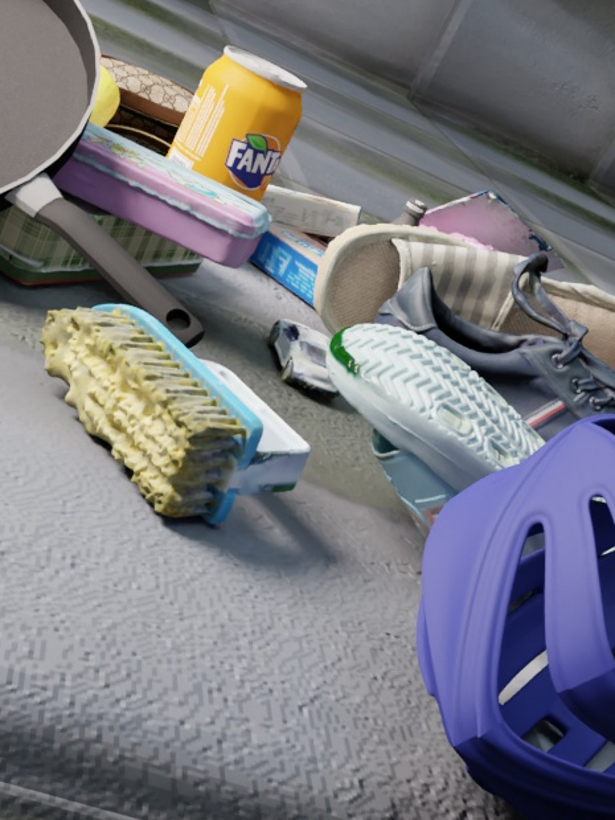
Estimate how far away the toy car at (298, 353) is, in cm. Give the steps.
Opposite edges: (273, 323), (336, 394)
Actual size ~ 6.1 cm
Apparent size = sqrt((336 - 273)**2 + (394 - 323)**2) = 95 px
Focal length ~ 1210 px
Distance from the camera = focal length * actual size / apparent size = 1210 * 6.1 / 95 = 77.7 cm
